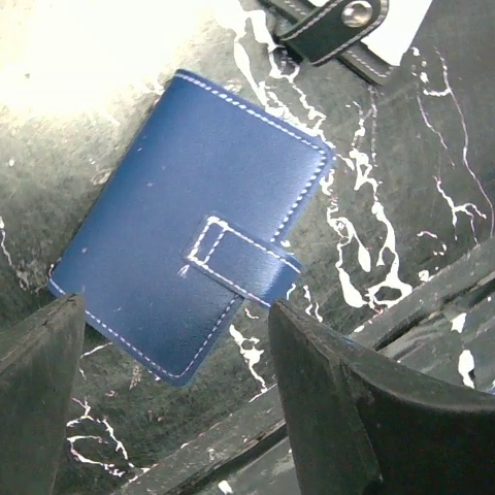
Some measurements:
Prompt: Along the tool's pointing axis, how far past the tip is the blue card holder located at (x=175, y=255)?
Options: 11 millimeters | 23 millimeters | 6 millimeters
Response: 23 millimeters

